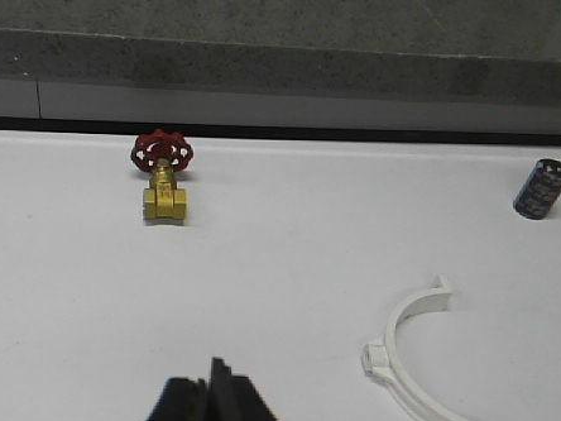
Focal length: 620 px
Do you know how wide the small black cylinder seen at 535,201 is, in cm? Tell me briefly. -> Just about 2.8 cm.
How far away from the viewer does the small black cylinder seen at 535,201 sit, in cm? Tell me briefly. -> Around 53.4 cm.
